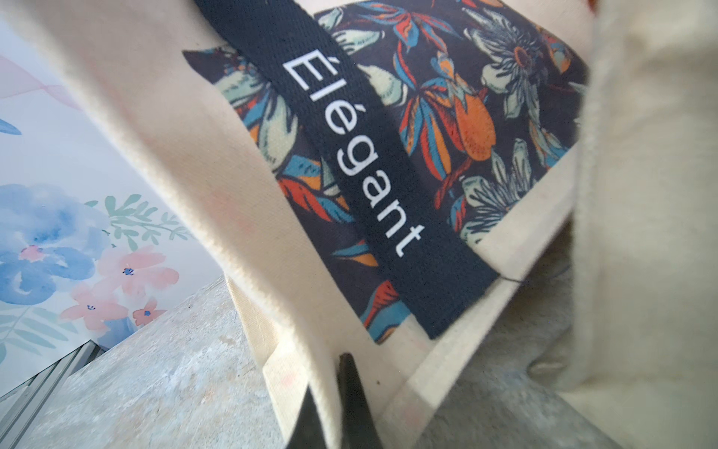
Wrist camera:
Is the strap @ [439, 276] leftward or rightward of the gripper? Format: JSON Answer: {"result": "right"}
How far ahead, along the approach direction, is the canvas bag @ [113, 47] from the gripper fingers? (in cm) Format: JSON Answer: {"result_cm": 2.3}
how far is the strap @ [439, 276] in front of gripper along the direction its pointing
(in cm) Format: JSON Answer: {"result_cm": 2.3}
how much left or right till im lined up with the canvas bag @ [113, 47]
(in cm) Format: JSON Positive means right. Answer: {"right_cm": -6.8}
